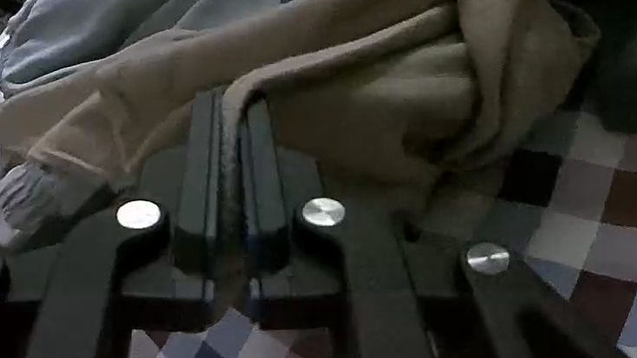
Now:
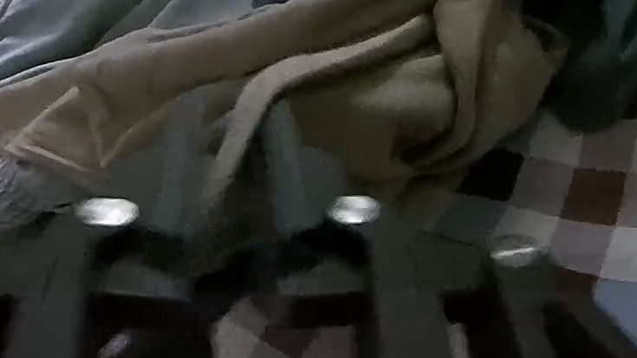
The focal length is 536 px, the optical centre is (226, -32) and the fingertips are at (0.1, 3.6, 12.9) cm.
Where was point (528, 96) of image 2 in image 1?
[555, 87]
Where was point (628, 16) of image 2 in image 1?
out of view
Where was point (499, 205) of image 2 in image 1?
[538, 210]
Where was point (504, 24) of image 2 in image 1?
[533, 12]
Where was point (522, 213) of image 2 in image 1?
[562, 219]
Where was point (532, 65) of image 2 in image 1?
[561, 53]
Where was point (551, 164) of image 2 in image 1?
[592, 166]
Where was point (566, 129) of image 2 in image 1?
[607, 130]
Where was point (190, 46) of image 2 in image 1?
[206, 45]
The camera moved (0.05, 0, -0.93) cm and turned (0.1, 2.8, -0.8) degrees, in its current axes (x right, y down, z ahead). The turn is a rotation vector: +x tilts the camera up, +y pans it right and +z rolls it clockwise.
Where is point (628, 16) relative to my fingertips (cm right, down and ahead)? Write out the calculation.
Same point in image 1: out of view, so can't triangulate
Depth ≈ 17.2 cm
Right of the camera ≈ 16.4 cm
Down from the camera ≈ 2.0 cm
From the fingertips = (right, down, depth) - fingertips = (16.4, 2.0, 17.2) - (0.1, 3.6, 12.9) = (16.3, -1.6, 4.3) cm
Is that point where the fingertips would close? no
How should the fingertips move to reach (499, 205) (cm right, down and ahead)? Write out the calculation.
Same point in image 1: (538, 210)
Lens distortion: too large to triangulate
Depth ≈ 19.0 cm
Right of the camera ≈ 11.6 cm
Down from the camera ≈ 10.1 cm
From the fingertips = (right, down, depth) - fingertips = (11.6, 10.1, 19.0) - (0.1, 3.6, 12.9) = (11.5, 6.5, 6.1) cm
Is that point where the fingertips would close? no
